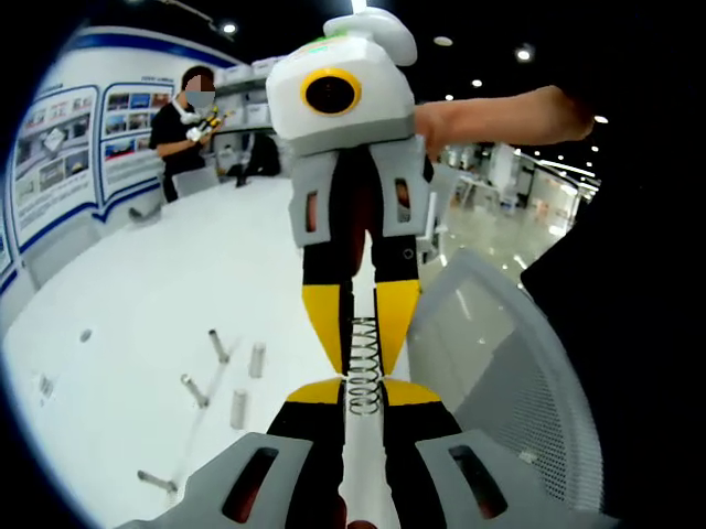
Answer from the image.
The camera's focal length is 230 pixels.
For my depth test, please say which of the point at (374, 162) and the point at (520, 263) is the farther object.
The point at (520, 263).

depth from camera for the point at (210, 161)
Measure in cm.
~203.6 cm.

Is the point at (259, 395) or the point at (536, 211) the nearer one?
The point at (259, 395).

Estimate the distance from the camera to the point at (164, 262). Measure in cm.
~45.2 cm.

The point at (206, 427) — depth (cm)?
~18.0 cm.

